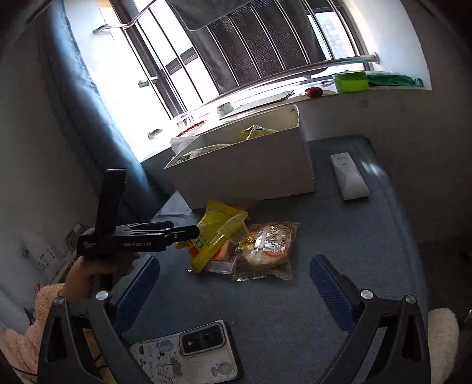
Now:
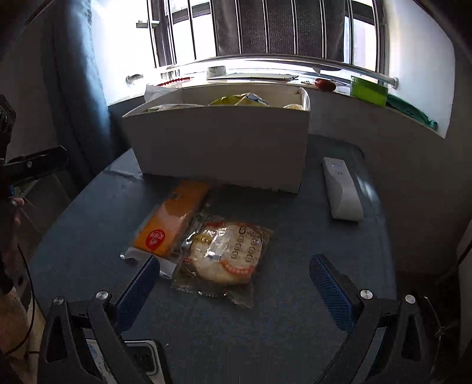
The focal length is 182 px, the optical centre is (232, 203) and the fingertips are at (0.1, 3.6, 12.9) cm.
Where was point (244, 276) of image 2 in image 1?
[281, 255]
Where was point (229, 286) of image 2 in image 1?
[273, 267]
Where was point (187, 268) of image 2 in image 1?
[241, 263]
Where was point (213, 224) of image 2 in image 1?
[254, 230]
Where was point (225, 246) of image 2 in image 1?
[264, 240]
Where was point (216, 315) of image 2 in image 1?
[266, 291]
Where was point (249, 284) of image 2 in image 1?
[287, 262]
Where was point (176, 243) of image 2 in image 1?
[230, 250]
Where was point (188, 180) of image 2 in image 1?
[230, 205]
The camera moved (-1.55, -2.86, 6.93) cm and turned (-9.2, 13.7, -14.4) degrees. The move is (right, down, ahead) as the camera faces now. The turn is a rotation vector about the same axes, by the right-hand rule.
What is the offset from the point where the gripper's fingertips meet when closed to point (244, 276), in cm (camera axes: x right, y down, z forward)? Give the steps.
Match in image 1: (281, 255)
Lens distortion: small
With the camera's turn undone = (281, 255) rotated by (9.2, -13.7, 14.4) degrees = (226, 228)
Shift in y = 228 - 276 = -48 px
Pixels from centre = 228 - 203 = 25 px
Depth = (focal length × move down - pixels from centre × move ahead) / shift = (182 × (-2.86) - 25 × 6.93) / (-48) = (-520.52 - 173.25) / (-48) = -693.77 / (-48) = 14.5 cm
Right of the camera ≈ 1.0 cm
Down from the camera ≈ 6.2 cm
Offset = (right, down, depth) - fingertips = (1.0, 6.2, 14.5) - (0.1, 3.6, 12.9) = (0.9, 2.6, 1.6) cm
Is that point where the fingertips would close? no
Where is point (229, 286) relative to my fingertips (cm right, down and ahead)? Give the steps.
Match in image 1: (273, 267)
Lens distortion: small
With the camera's turn undone = (273, 267) rotated by (9.2, -13.7, 14.4) degrees = (216, 237)
Shift in y = 237 - 286 = -49 px
Pixels from centre = 237 - 203 = 34 px
Depth = (focal length × move down - pixels from centre × move ahead) / shift = (182 × (-2.86) - 34 × 6.93) / (-49) = (-520.52 - 235.62) / (-49) = -756.14 / (-49) = 15.4 cm
Right of the camera ≈ -0.3 cm
Down from the camera ≈ 7.5 cm
Offset = (right, down, depth) - fingertips = (-0.3, 7.5, 15.4) - (0.1, 3.6, 12.9) = (-0.4, 3.9, 2.5) cm
Is that point where the fingertips would close? no
